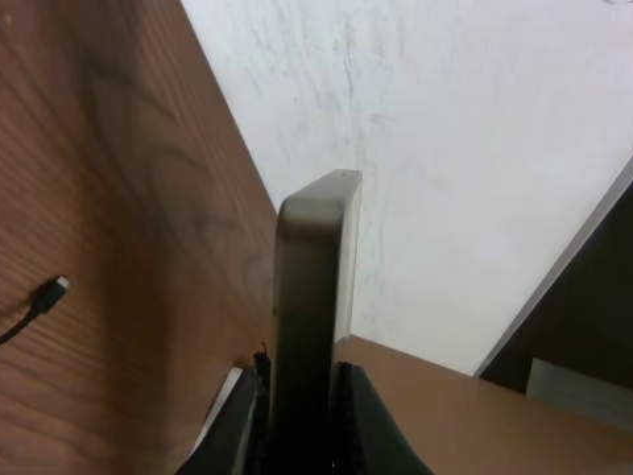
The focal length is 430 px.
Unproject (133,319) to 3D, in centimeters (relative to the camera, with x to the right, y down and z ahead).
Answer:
(-16.9, 7.6, 39.6)

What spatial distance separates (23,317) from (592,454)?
0.99 metres

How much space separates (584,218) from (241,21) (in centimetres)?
33.2

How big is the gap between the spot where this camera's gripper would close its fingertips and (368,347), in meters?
0.97

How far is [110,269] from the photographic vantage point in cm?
35.1

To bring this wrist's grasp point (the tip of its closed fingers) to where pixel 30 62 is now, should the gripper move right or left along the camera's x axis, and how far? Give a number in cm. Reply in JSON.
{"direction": "left", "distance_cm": 16.6}

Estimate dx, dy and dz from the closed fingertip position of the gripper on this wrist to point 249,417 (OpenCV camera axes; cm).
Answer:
(-0.9, -0.5, -2.7)

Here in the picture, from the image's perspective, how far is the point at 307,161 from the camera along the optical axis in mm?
472

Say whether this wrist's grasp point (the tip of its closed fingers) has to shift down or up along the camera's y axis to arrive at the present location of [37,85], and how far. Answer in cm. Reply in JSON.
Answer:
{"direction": "up", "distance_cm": 12.6}

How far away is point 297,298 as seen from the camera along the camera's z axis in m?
0.07

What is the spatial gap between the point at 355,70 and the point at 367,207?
0.653 feet

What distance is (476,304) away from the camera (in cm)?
61.5

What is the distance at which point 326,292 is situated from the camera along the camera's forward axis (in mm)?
68

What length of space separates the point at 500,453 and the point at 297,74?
0.86 m

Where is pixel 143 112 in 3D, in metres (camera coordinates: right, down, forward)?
(-0.137, -0.099, 0.337)

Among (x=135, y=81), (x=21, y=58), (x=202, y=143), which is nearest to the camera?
(x=21, y=58)

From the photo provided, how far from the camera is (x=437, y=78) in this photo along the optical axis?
30.8 cm

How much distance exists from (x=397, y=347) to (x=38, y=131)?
87.3 centimetres

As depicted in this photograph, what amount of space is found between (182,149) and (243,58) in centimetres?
9.8

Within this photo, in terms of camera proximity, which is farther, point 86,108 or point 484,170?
point 484,170

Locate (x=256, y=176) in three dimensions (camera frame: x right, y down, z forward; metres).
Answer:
(-0.075, -0.077, 0.535)

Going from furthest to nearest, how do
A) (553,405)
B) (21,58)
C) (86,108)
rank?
(553,405) > (86,108) > (21,58)

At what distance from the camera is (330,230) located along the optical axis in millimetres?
66

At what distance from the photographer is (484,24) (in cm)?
26.0

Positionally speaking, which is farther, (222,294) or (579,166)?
(222,294)

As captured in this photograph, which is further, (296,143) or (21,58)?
(296,143)

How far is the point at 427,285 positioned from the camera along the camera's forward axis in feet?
2.06
